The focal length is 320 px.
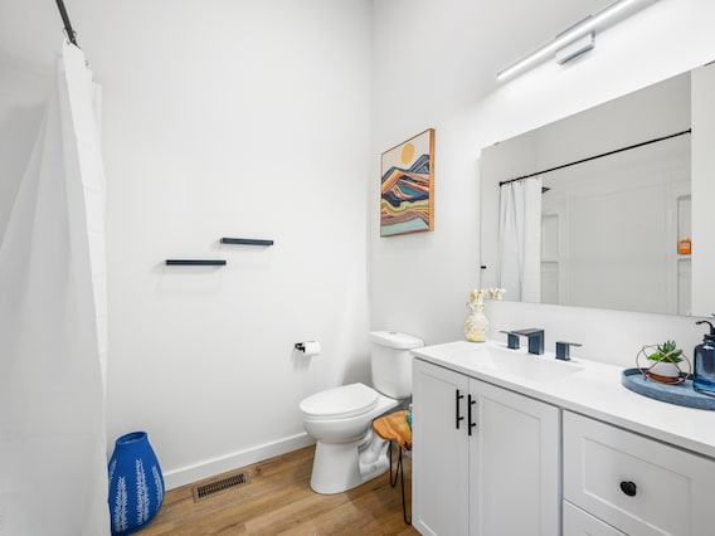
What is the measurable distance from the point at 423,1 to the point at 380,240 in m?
1.54

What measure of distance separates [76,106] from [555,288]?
79.2 inches

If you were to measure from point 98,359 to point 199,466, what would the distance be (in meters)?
1.06

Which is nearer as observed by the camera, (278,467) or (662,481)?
(662,481)

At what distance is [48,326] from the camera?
1177 millimetres

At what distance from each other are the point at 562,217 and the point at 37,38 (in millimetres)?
2491

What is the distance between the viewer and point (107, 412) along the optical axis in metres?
1.62

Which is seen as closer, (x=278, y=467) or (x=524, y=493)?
(x=524, y=493)

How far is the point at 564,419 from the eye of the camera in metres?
0.85

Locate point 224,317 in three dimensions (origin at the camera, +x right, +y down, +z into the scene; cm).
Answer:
(-79, 30, 193)

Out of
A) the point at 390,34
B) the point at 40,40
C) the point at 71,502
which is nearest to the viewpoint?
the point at 71,502

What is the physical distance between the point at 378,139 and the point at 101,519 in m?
2.50

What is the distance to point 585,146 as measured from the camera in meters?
1.25

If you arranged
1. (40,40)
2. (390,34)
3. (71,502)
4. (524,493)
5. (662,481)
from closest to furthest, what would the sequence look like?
(662,481)
(524,493)
(71,502)
(40,40)
(390,34)

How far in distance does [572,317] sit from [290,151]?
187 centimetres

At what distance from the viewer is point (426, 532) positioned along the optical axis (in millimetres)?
1336

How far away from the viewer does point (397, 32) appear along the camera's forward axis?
7.35 feet

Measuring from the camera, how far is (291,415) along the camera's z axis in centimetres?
214

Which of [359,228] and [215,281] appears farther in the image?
[359,228]

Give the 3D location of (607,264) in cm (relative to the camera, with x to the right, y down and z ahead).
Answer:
(94, -1, 117)

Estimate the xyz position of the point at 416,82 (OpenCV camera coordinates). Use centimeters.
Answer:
(38, -121, 207)

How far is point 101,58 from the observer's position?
165cm

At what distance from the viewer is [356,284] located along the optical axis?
244cm
